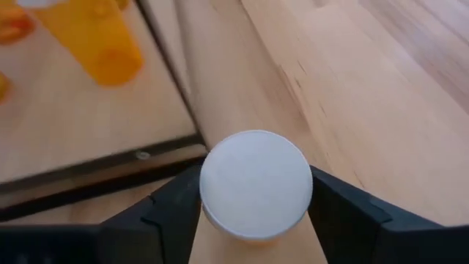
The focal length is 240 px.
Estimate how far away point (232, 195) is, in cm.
9.0
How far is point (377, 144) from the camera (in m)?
0.163
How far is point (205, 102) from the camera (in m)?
0.197
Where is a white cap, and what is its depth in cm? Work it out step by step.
Pixel: (256, 178)
Endpoints: (200, 185), (312, 185)
Size in pixels = 312 − 200 = 112 px
Real size ≈ 4.3 cm
Depth = focal length × real size ÷ size in pixels = 240 × 4.3 ÷ 112 = 9.2 cm
